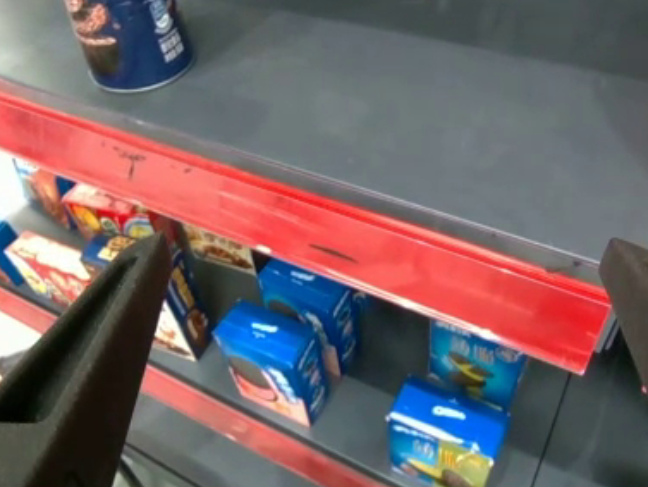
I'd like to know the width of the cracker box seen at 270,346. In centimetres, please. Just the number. 13.9
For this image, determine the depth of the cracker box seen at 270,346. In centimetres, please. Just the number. 56.7
